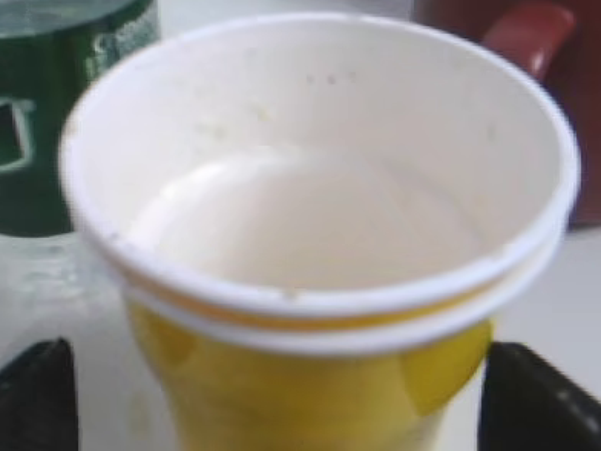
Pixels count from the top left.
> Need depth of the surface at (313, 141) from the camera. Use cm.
It's 13 centimeters away.
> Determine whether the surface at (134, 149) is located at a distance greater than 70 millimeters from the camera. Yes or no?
yes
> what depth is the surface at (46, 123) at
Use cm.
It's roughly 15 centimeters from the lens.
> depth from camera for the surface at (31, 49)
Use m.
I'd say 0.14 meters.
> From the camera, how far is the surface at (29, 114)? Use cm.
Approximately 15 centimeters.
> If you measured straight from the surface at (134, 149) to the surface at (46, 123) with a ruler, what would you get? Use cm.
My estimate is 4 centimeters.
